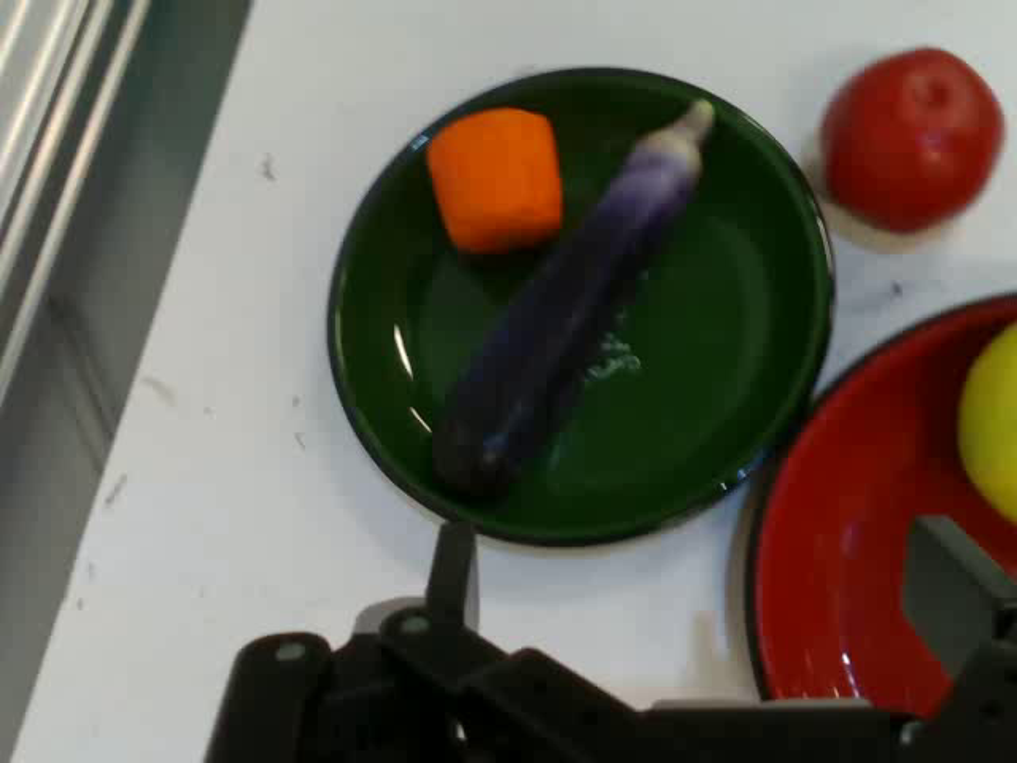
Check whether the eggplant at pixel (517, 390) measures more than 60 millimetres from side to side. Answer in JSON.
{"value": false}
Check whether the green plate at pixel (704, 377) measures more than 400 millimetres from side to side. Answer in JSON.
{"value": false}
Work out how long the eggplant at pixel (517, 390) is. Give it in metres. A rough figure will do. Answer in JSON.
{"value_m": 0.20}
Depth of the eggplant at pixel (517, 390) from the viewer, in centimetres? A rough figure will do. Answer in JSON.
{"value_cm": 40}
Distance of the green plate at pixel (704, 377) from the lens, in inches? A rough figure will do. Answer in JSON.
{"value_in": 17}
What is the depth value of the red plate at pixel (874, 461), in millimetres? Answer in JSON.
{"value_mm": 393}
